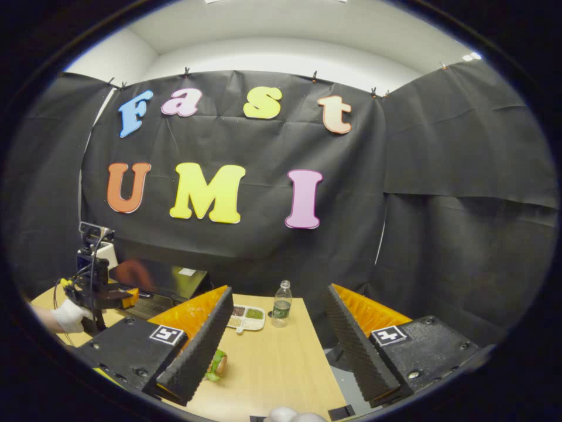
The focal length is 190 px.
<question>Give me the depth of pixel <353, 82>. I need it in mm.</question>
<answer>Maybe 899 millimetres.</answer>
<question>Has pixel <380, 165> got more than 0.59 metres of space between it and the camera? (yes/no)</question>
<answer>Yes.</answer>
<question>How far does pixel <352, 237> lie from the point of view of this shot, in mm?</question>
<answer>Looks like 906 millimetres.</answer>
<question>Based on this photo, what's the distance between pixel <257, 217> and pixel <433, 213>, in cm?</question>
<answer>About 77.9 centimetres.</answer>
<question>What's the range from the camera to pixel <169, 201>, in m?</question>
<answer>Approximately 0.803 metres.</answer>
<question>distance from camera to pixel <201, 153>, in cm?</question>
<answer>82.2 centimetres.</answer>
